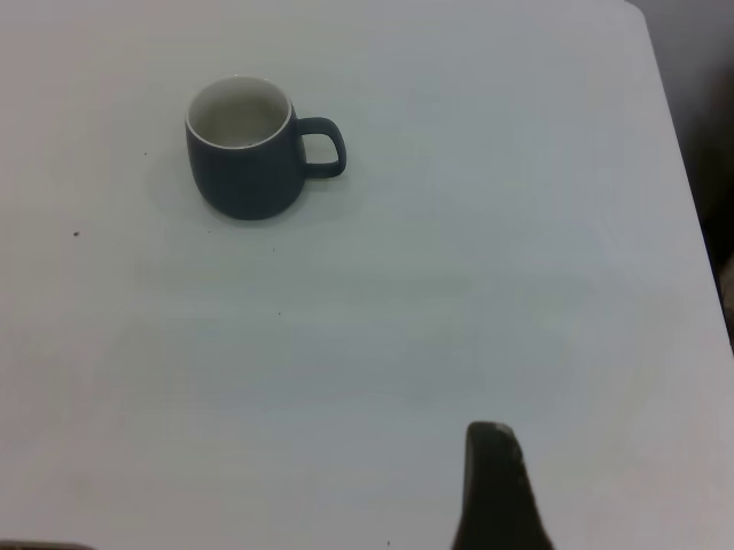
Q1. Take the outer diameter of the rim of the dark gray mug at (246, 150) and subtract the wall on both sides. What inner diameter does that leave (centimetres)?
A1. 8

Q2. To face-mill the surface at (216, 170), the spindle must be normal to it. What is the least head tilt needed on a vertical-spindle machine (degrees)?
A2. 87

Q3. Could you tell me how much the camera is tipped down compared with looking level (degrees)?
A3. 58

